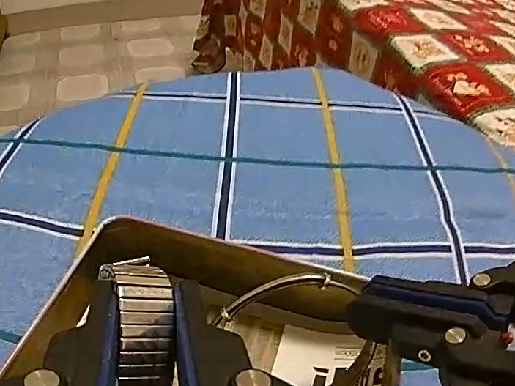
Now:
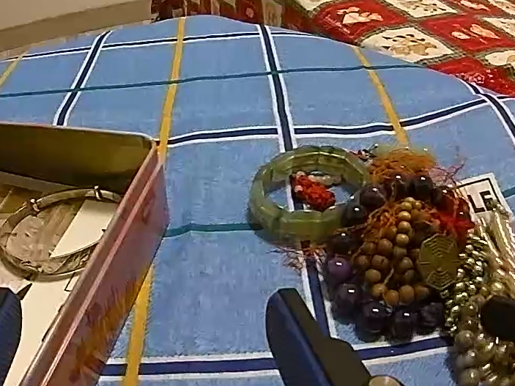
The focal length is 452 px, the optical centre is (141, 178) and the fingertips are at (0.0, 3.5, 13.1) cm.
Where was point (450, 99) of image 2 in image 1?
out of view
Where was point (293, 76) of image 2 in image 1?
[448, 175]
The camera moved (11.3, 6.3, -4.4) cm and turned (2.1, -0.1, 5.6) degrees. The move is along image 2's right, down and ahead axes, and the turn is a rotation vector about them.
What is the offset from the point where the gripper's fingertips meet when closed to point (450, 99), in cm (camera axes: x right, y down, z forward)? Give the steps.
Match in image 1: out of view, so can't triangulate
Depth ≈ 26.1 cm
Right of the camera ≈ 21.8 cm
Down from the camera ≈ -5.5 cm
From the fingertips = (right, down, depth) − fingertips = (21.8, -5.5, 26.1) − (0.0, 3.5, 13.1) = (21.8, -9.0, 13.0) cm
Between the fingers? no
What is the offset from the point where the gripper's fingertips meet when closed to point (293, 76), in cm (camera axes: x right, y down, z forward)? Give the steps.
Match in image 1: (448, 175)
Lens distortion: too large to triangulate
Depth ≈ 32.3 cm
Right of the camera ≈ 11.5 cm
Down from the camera ≈ -7.7 cm
From the fingertips = (right, down, depth) − fingertips = (11.5, -7.7, 32.3) − (0.0, 3.5, 13.1) = (11.5, -11.2, 19.2) cm
Between the fingers? no
